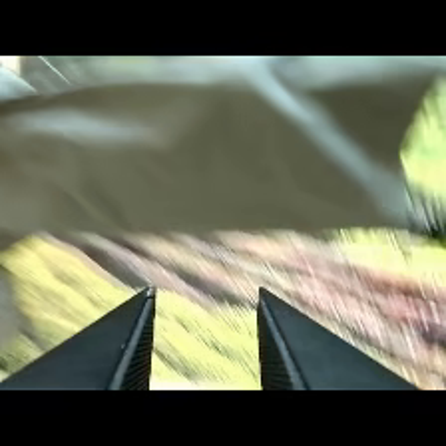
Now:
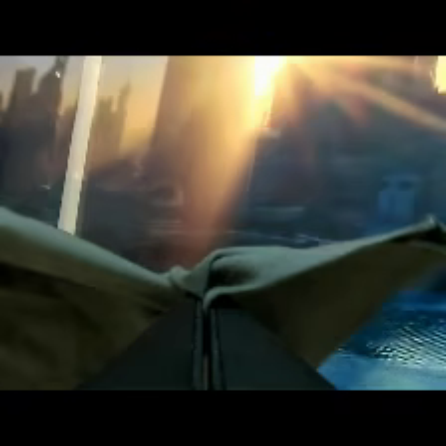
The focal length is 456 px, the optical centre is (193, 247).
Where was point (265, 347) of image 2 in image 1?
on the gripper
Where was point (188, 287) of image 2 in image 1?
moved
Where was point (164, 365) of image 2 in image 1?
on the gripper
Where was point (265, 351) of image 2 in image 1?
on the gripper
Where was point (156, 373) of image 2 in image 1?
on the gripper
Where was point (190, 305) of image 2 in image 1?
on the gripper
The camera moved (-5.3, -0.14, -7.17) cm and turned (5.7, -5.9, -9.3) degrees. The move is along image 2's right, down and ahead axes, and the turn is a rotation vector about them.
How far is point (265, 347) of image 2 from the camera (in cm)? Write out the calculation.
Match in image 1: it moves with the camera, so can't triangulate
Depth ~ 11.5 cm
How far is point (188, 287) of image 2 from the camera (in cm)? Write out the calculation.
Match in image 1: it moved, so can't triangulate
Depth ~ 15.6 cm
